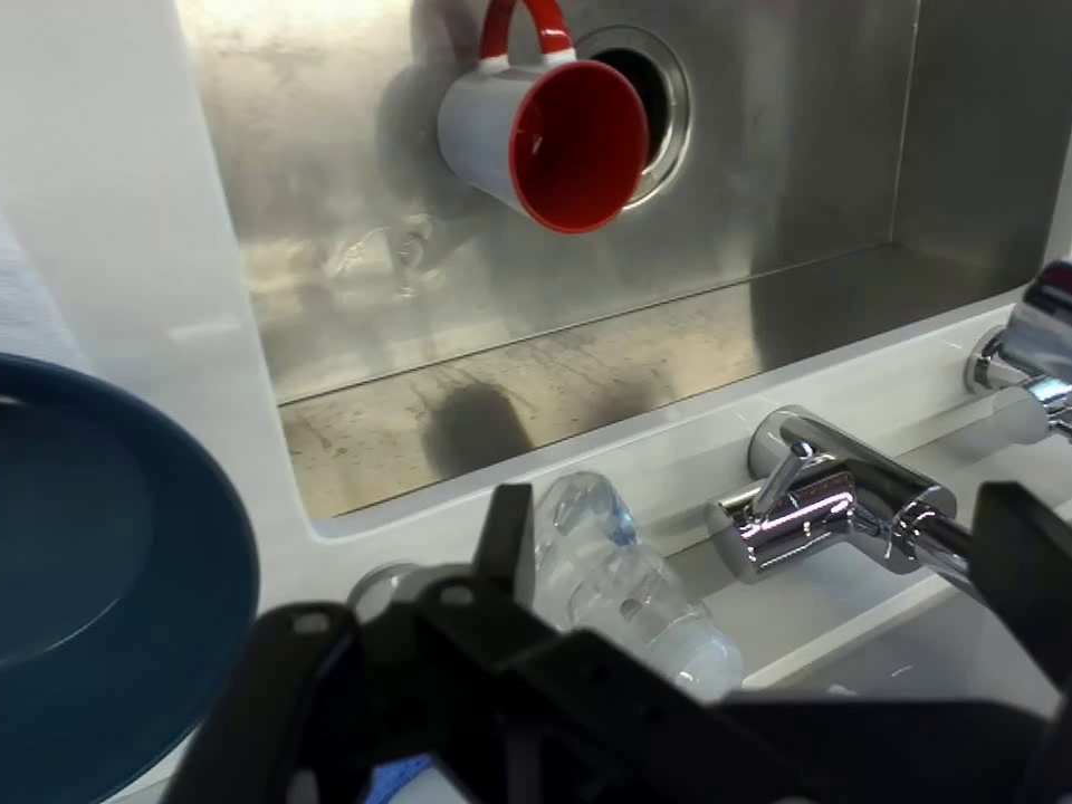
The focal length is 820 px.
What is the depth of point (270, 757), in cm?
8.5
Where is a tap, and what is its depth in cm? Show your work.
Position in the image: (838, 495)
Edges: (732, 492), (954, 503)
Span in pixels = √((954 - 732)² + (503 - 492)²) = 222 px
Actual span ≈ 11.4 cm
Distance from the camera = focal length × actual span / span in pixels = 820 × 11.4 / 222 = 42.1 cm
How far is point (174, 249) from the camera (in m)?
0.292
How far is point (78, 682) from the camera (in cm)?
29.8
